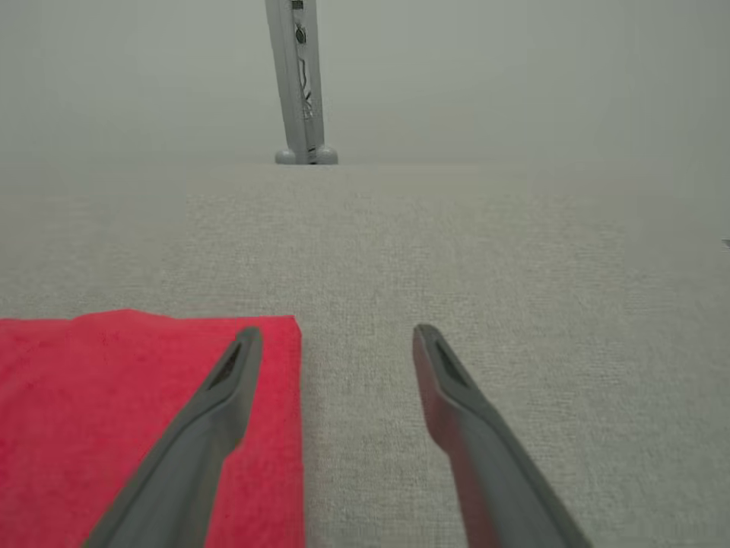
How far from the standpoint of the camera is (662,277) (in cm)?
26.7

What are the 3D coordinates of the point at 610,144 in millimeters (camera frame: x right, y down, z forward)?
(416, -220, 685)

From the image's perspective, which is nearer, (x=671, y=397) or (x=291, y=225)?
(x=671, y=397)

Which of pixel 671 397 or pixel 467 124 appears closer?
pixel 671 397

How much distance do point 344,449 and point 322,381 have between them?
0.129ft

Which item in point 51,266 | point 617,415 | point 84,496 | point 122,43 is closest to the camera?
point 84,496

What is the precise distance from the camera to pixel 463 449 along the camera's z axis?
74 millimetres

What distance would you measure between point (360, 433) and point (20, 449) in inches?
6.36

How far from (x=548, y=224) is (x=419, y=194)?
109 millimetres

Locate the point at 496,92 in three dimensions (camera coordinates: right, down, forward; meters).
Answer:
(0.208, -0.287, 0.636)

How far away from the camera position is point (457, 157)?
69.8cm

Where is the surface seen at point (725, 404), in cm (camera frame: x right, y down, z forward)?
(18.6, 6.7, 19.6)

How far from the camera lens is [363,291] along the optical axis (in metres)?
0.26

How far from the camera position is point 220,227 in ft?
1.02

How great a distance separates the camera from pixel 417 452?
0.18 m

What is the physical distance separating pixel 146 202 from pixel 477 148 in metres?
0.55

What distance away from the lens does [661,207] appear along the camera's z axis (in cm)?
33.5

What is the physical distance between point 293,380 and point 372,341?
0.177 feet

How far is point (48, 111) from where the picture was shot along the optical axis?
2.098 feet

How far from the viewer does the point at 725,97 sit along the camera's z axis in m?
0.63

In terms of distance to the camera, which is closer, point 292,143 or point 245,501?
point 245,501

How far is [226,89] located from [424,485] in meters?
0.66

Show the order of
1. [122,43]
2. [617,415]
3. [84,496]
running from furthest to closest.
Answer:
[122,43] → [617,415] → [84,496]
